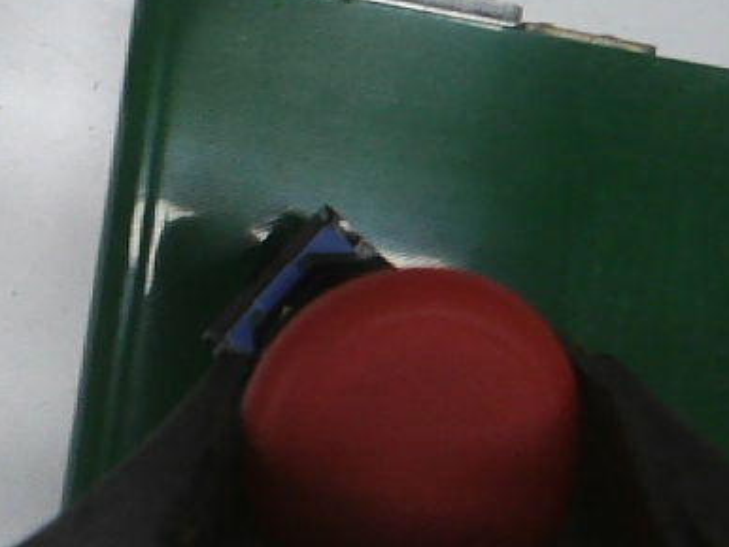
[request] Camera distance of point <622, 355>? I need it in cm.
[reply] 20.0
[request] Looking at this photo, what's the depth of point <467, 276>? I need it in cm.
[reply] 11.6
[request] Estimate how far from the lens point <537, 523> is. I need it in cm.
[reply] 10.7
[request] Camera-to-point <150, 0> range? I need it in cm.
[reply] 18.4
